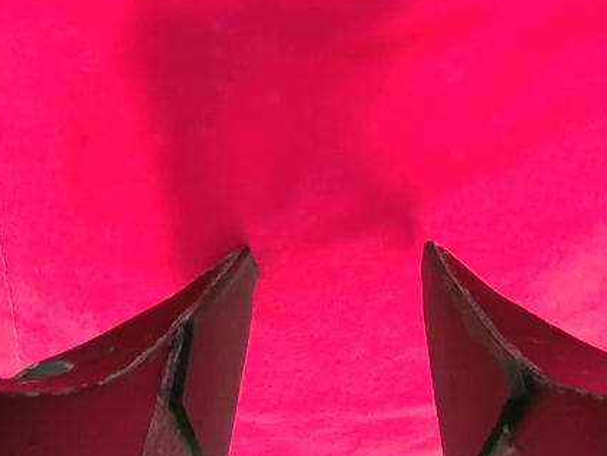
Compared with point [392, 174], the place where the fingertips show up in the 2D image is lower.
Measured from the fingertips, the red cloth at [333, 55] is 53 mm away.
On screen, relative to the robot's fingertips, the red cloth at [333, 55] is higher.
